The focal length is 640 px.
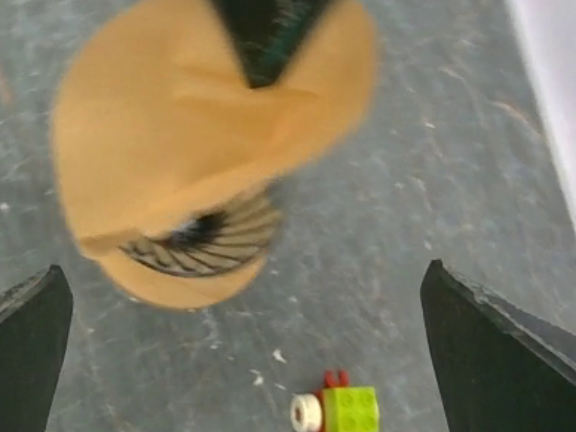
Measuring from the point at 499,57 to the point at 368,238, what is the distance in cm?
28.6

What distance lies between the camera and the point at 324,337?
1.677 feet

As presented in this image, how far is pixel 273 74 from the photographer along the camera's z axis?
0.763ft

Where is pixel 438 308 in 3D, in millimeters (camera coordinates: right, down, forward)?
(32, 20, 140)

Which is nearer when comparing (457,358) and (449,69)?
(457,358)

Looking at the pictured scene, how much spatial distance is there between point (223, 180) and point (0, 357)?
5.19 inches

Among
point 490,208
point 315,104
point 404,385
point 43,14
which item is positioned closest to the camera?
point 315,104

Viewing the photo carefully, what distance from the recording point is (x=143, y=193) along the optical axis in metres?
0.229

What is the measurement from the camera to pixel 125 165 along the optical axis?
22.8 cm

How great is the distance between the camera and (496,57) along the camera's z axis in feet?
2.290

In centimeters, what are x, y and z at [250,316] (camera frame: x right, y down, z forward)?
(-2.9, 7.7, 49.0)

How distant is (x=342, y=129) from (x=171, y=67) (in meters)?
0.066

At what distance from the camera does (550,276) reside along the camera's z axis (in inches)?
24.90

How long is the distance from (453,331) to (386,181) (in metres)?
0.460

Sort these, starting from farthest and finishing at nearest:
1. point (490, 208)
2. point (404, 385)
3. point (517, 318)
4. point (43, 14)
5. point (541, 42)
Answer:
point (541, 42)
point (490, 208)
point (404, 385)
point (43, 14)
point (517, 318)

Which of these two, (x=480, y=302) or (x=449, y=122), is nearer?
(x=480, y=302)

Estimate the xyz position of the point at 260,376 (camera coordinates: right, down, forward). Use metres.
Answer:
(-0.021, 0.119, 0.479)

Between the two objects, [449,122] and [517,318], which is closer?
[517,318]

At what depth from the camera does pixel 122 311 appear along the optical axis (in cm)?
45.0

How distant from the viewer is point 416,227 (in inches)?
22.95

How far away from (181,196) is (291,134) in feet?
0.149

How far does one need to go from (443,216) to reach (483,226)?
0.151 ft

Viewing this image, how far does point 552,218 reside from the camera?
0.659 meters
